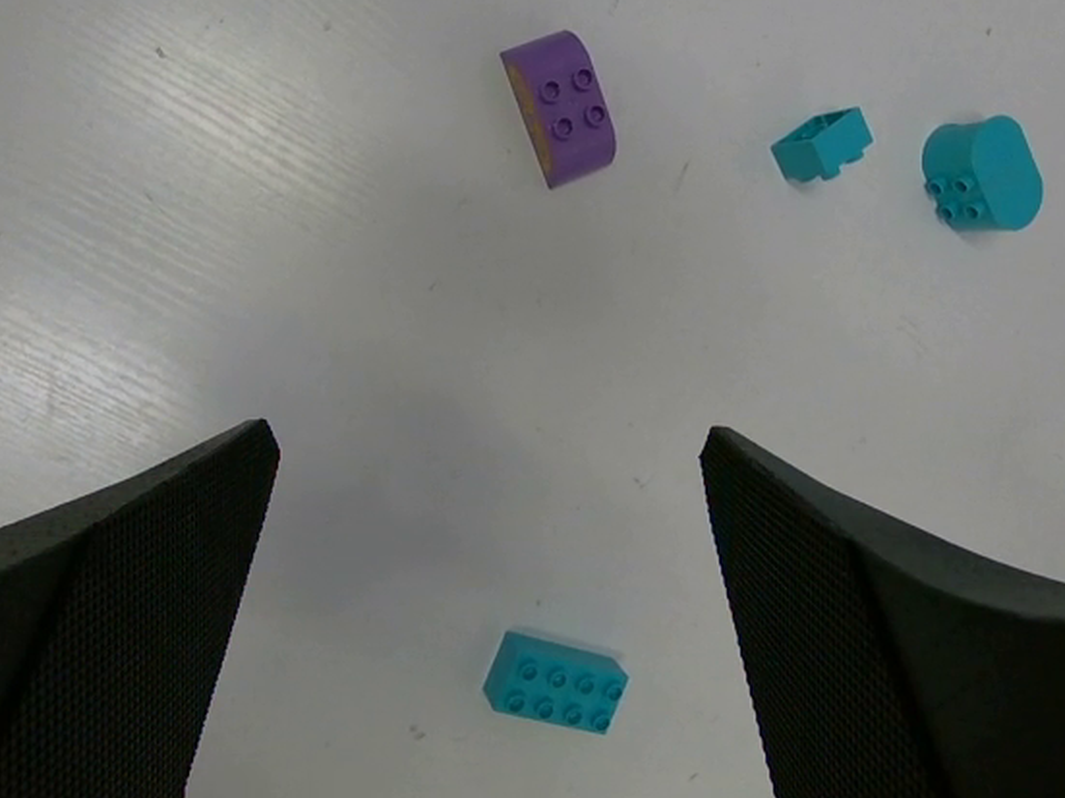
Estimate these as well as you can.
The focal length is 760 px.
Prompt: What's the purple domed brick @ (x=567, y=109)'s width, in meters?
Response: 0.034

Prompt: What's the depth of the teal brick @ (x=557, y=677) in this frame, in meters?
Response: 0.355

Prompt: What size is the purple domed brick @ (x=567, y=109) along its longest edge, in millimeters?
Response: 59

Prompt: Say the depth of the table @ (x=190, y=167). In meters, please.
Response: 0.294

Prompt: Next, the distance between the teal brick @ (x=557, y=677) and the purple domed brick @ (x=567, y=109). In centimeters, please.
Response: 25.9

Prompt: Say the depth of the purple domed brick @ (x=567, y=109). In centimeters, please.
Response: 31.9

